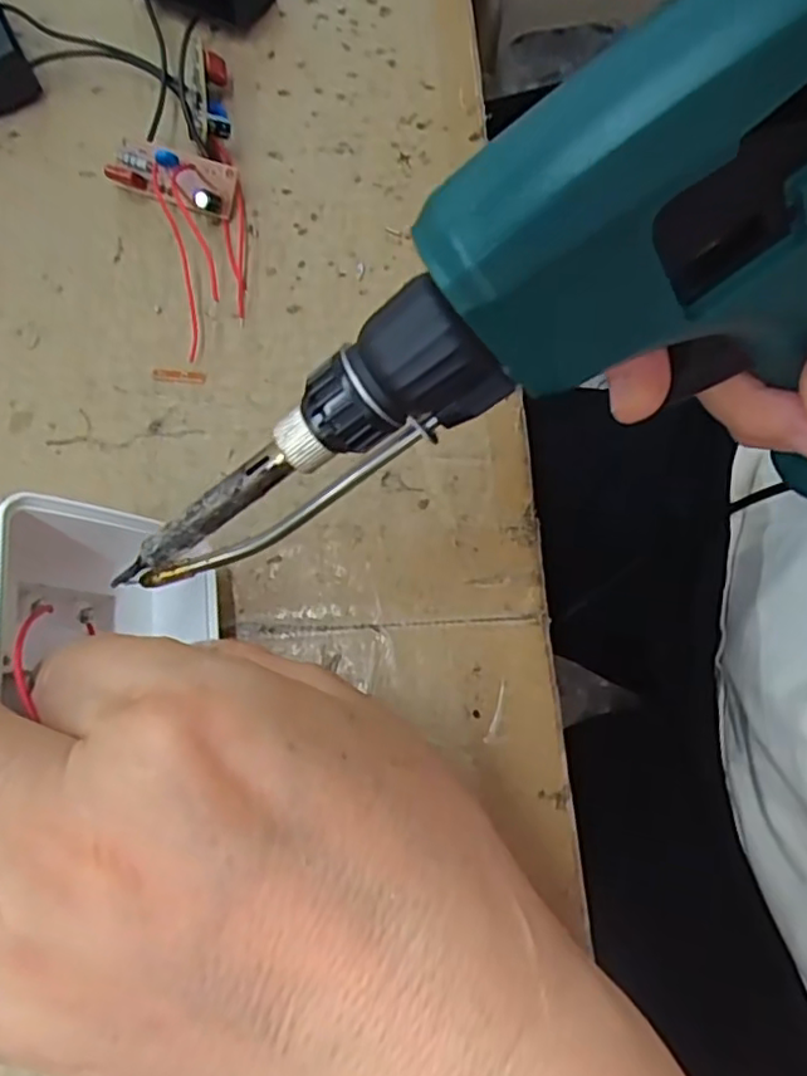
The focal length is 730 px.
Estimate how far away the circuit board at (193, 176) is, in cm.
24.4
